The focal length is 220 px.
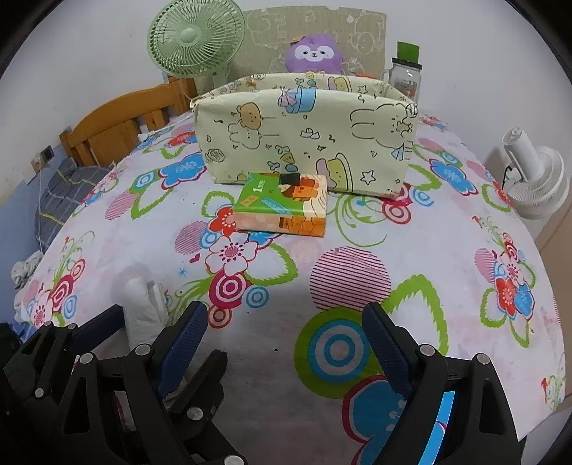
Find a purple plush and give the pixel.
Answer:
(315, 54)

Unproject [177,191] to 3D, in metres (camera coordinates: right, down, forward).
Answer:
(-0.127, -0.064, 0.234)

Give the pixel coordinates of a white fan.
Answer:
(536, 175)

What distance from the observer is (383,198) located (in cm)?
20.0

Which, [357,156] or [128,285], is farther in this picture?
[357,156]

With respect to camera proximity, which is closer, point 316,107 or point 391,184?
point 316,107

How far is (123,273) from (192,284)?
0.263 feet

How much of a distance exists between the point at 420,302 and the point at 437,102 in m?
0.65

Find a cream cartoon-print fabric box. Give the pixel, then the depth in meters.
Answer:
[307,140], 0.166 meters

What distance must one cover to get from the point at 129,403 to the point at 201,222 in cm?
17.1

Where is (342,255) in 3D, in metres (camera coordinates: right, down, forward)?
(0.043, 0.008, 0.160)

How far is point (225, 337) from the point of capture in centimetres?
12.7

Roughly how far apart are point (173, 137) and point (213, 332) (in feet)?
1.33

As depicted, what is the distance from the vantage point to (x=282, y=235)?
0.581 feet

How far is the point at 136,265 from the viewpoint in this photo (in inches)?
6.59

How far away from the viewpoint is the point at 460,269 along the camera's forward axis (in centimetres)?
14.1

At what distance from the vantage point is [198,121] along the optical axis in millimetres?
165

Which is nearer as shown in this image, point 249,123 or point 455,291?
point 455,291

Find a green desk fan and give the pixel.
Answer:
[193,39]

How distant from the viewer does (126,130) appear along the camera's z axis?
0.62 m

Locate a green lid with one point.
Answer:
(408,52)

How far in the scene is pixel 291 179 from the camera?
7.13 inches

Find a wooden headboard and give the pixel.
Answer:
[118,122]
